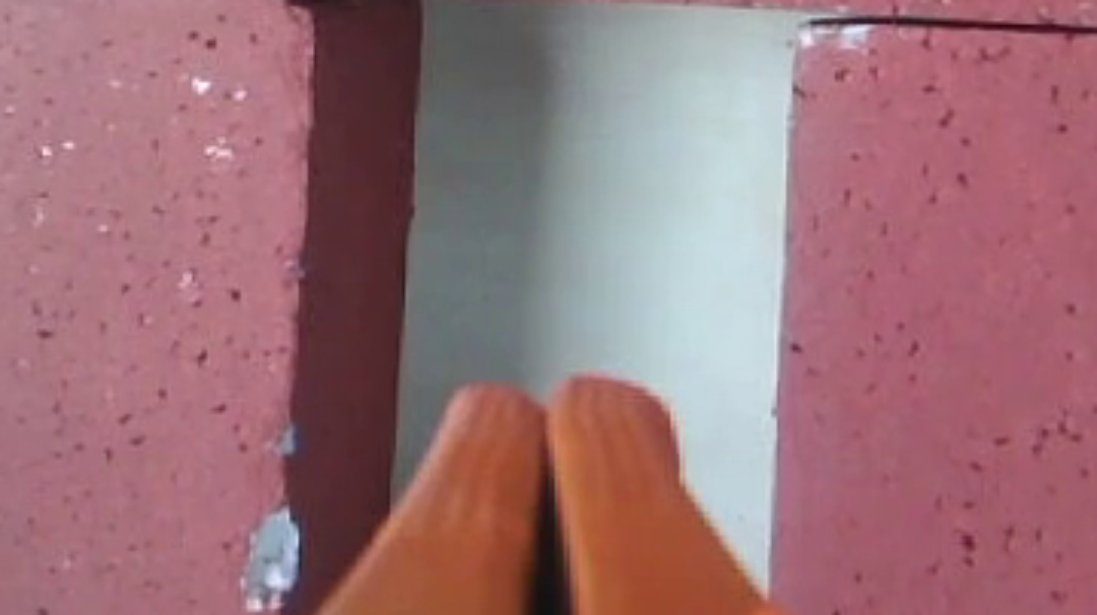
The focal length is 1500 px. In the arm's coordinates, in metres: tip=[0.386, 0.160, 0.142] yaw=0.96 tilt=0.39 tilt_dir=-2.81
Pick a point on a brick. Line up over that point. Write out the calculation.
Brick: pixel (59, 238)
Where the gripper would land: (774, 220)
Error right in the image: about -0.122 m
Error up in the image: about -0.014 m
Image right, in the arm's axes = (cos(yaw), sin(yaw)) = (cos(0.96), sin(0.96)) = (0.574, 0.819)
Image up, in the arm's axes = (-sin(yaw), cos(yaw)) = (-0.819, 0.574)
Move = error right * image right + error up * image up = -0.122 * (0.574, 0.819) + (-0.014) * (-0.819, 0.574) = (-0.059, -0.108) m
New position = tip + move = (0.386, 0.160) + (-0.059, -0.108) = (0.327, 0.052) m
Distance to move = sqrt((-0.059)^2 + (-0.108)^2) = 0.123 m
Lined up to begin with (within 0.02 m)? 0.123 >= 0.02, so no
